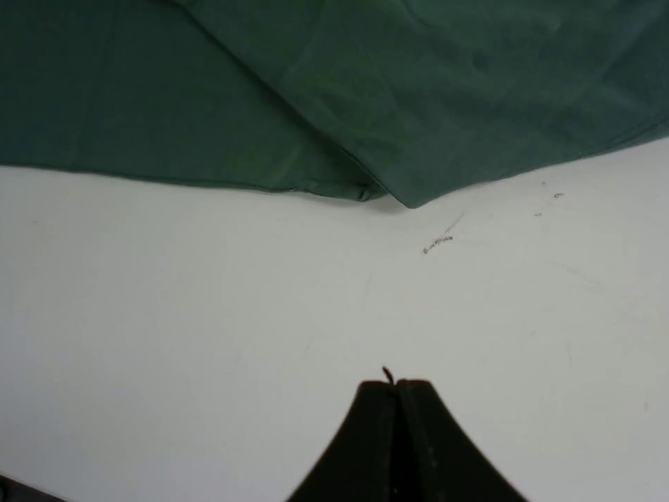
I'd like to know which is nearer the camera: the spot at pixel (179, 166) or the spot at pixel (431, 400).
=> The spot at pixel (431, 400).
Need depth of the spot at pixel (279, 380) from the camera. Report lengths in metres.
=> 0.349 meters.
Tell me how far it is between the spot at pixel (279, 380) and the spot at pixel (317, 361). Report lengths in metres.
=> 0.024 meters.
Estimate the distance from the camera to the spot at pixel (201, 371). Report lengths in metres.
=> 0.363 meters.
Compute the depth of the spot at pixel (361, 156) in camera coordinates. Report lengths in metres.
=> 0.340 meters.
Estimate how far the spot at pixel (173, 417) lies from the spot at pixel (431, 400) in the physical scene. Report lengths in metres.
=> 0.288 meters.
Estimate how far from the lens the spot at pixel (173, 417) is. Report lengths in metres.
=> 0.362 meters.
